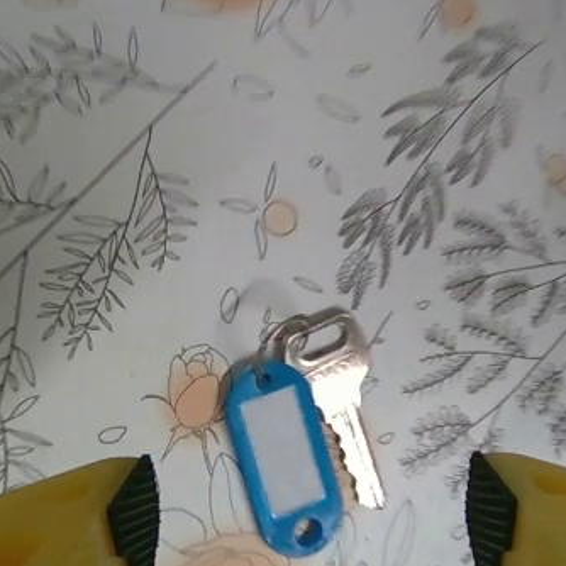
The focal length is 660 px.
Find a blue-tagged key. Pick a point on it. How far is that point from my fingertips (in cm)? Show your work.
Where the fingertips would meet: at (313, 484), depth ≈ 9.4 cm
Blue-tagged key: at (273, 421), depth ≈ 16.1 cm
Ahead = object depth − fingertip depth = 16.1 − 9.4 = 6.7 cm
Right of the fingertips ≈ -0.8 cm
Down from the fingertips ≈ 0.9 cm
Distance = √(ahead² + right² + down²) = √(6.7² + (-0.8)² + 0.9²) = 6.8 cm
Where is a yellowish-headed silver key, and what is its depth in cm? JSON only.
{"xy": [334, 368], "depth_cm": 17.2}
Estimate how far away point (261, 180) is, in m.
0.17
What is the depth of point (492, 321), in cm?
19.6
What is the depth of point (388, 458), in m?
0.18
